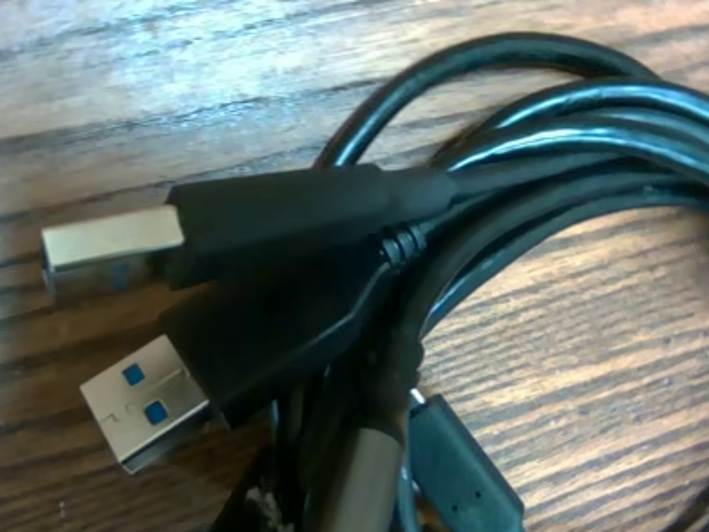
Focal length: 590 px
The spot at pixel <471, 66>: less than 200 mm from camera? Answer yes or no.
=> Yes.
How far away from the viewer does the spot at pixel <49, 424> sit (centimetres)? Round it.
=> 9 cm, roughly.
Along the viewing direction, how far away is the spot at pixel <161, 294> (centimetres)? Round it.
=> I'd say 9 cm.
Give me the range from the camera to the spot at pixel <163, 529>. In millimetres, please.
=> It's 93 mm away.
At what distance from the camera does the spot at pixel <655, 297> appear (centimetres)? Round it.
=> Roughly 12 cm from the viewpoint.
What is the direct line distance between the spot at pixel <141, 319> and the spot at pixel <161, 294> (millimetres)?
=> Estimated: 5 mm.
